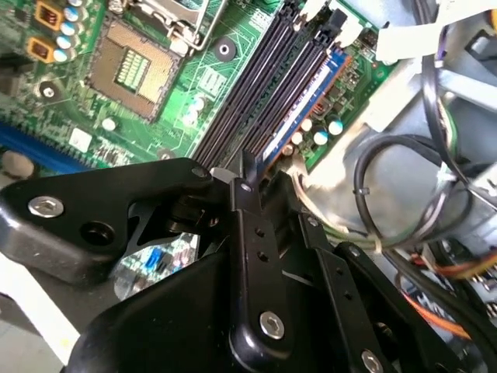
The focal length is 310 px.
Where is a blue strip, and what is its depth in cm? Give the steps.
Location: (18, 141)
Opposite edges: (35, 163), (45, 144)
Size in pixels = √((45 - 35)² + (163 - 144)²) = 21 px
Actual size ≈ 1.3 cm
Distance = focal length × actual size / size in pixels = 310 × 1.3 / 21 = 19.2 cm
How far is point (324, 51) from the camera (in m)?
0.155
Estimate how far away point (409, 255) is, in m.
0.233
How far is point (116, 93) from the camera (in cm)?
17.5
